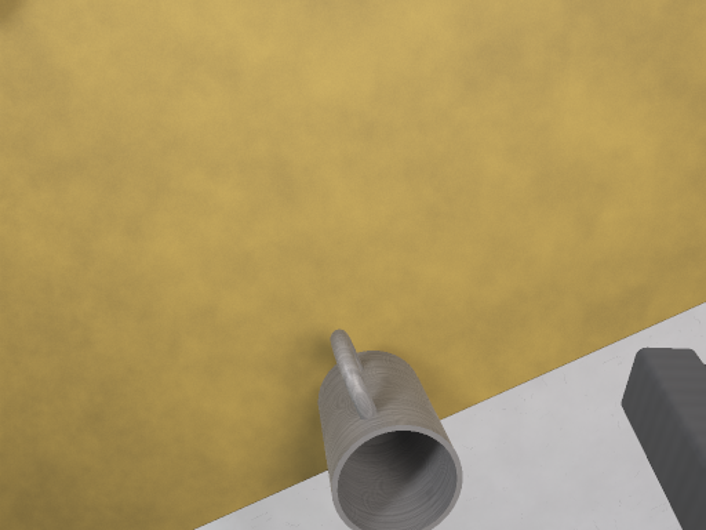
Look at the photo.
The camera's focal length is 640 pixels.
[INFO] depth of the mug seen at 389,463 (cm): 39
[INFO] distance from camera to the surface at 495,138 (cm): 38
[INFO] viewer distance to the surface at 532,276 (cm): 40
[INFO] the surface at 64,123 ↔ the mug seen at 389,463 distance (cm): 27
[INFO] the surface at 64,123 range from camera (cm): 34
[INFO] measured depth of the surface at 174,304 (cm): 38
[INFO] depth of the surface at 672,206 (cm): 40
